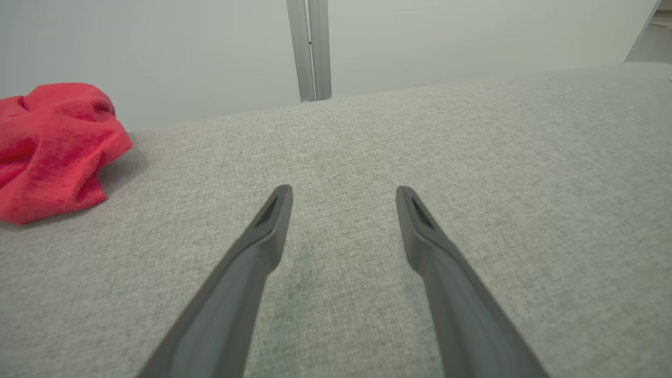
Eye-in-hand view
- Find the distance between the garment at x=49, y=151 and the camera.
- The garment at x=49, y=151 sits about 5.5in away.
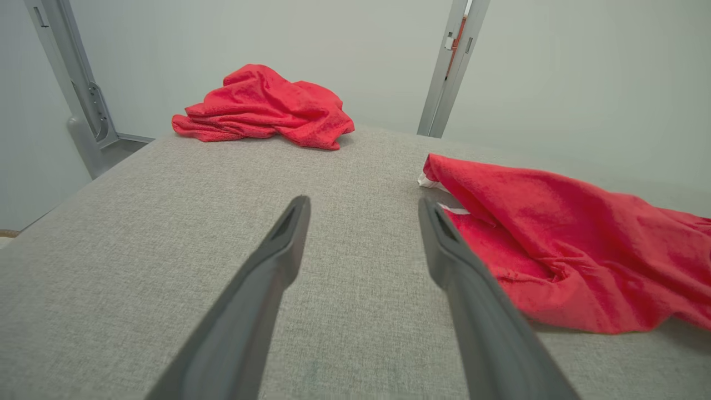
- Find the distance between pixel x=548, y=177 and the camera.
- Pixel x=548, y=177 sits about 8.9in away.
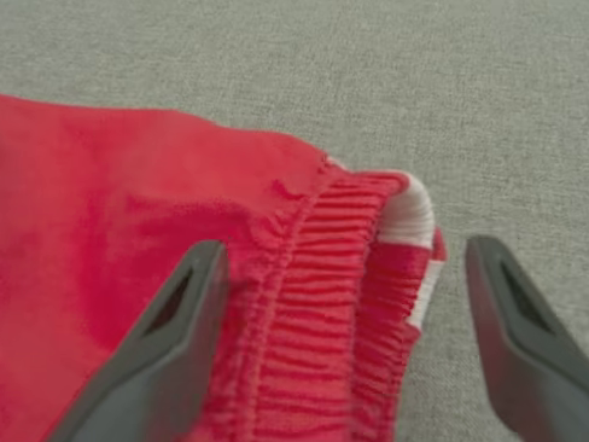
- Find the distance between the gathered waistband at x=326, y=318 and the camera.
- The gathered waistband at x=326, y=318 sits about 3.9in away.
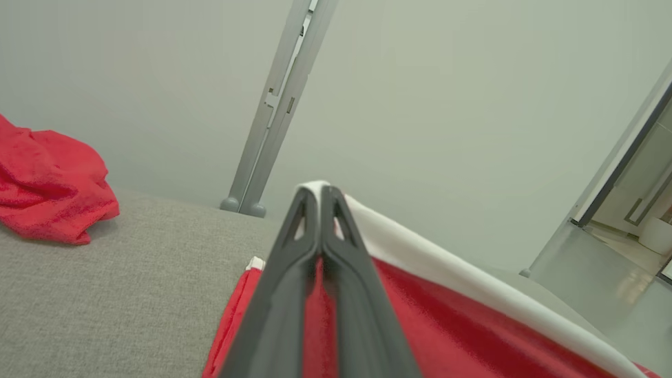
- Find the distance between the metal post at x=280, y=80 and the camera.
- The metal post at x=280, y=80 sits about 26.9in away.
